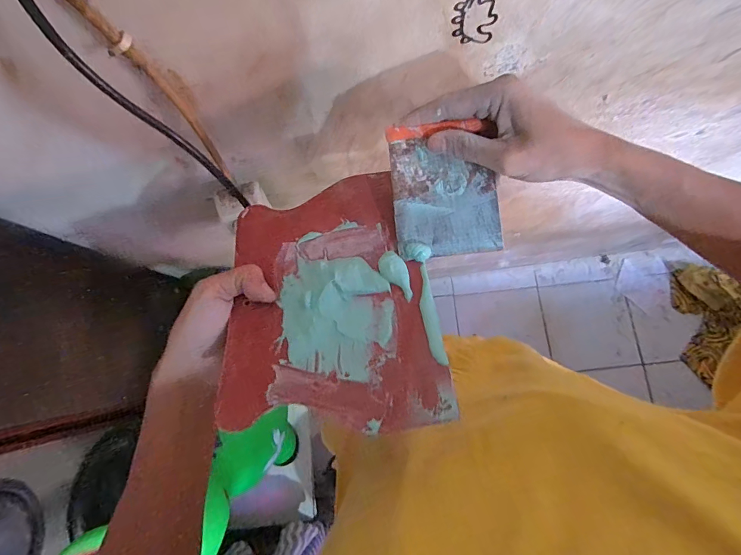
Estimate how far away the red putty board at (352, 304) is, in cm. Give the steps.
Edge pixels: (370, 173), (370, 434)
Real span ≈ 18.9 cm
Apparent span = 434 - 173 = 261 px
Focal length ≈ 400 px
Depth = focal length · real span / apparent span = 400 · 18.9 / 261 = 29.0 cm
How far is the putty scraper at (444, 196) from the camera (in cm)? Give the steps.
Edge pixels: (435, 122), (450, 256)
Real span ≈ 10.3 cm
Apparent span = √((450 - 435)² + (256 - 122)²) = 135 px
Depth = focal length · real span / apparent span = 400 · 10.3 / 135 = 30.5 cm
